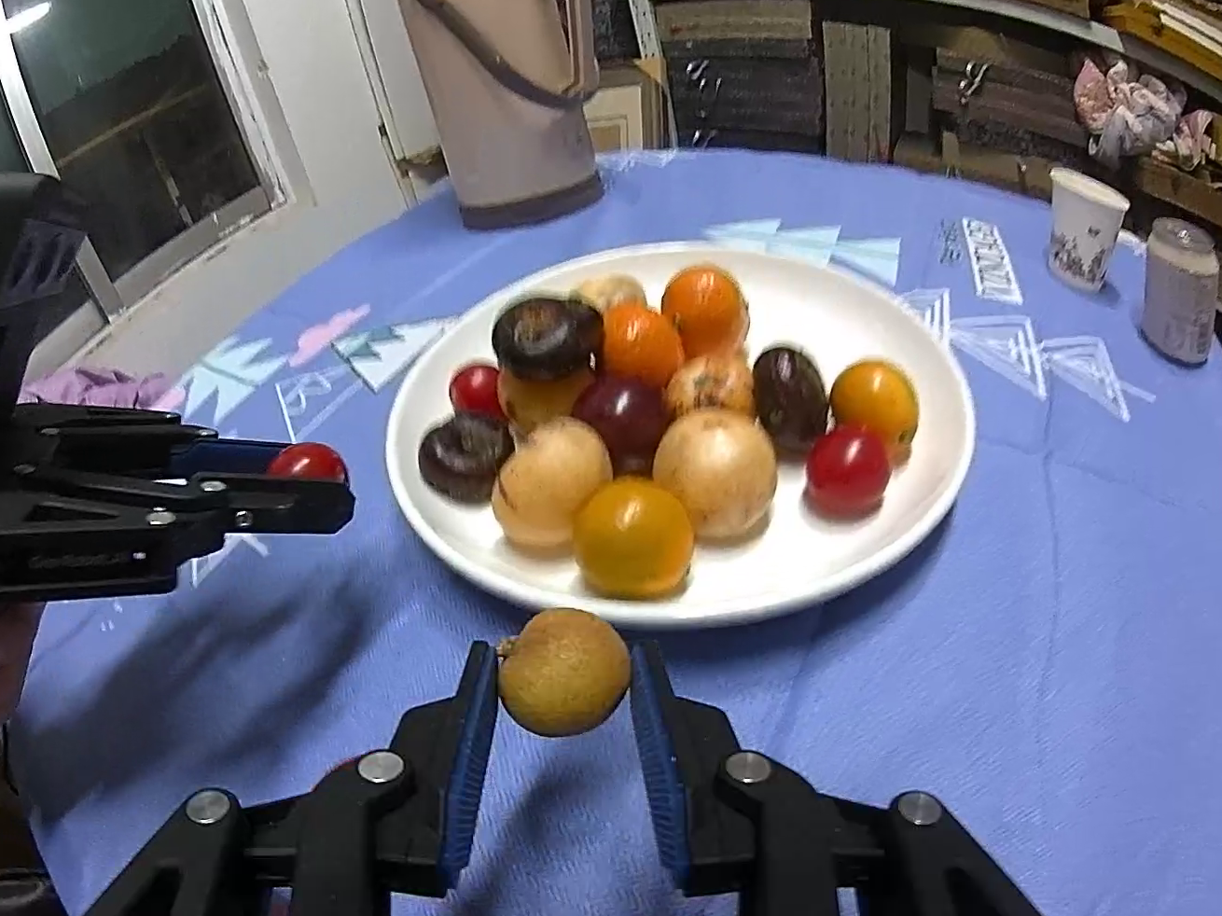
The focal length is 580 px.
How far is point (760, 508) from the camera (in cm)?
18.7
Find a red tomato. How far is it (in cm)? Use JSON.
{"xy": [847, 462], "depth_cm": 18.1}
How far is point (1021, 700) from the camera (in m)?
0.135
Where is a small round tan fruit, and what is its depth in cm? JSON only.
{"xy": [567, 672], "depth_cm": 11.2}
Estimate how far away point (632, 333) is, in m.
0.234
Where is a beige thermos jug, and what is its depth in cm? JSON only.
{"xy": [510, 74], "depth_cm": 38.6}
